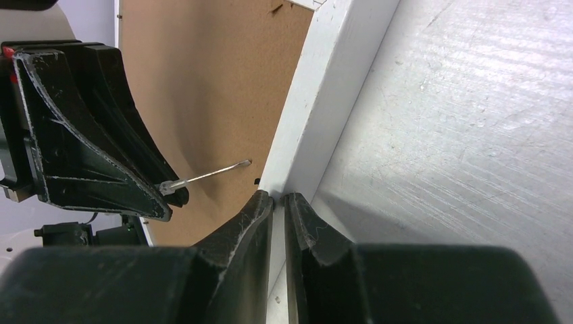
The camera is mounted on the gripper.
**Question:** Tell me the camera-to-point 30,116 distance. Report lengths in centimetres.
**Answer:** About 16.6 centimeters.

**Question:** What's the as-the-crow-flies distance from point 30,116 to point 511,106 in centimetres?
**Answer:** About 22.8 centimeters.

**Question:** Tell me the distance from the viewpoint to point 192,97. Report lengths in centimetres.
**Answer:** About 25.7 centimeters.

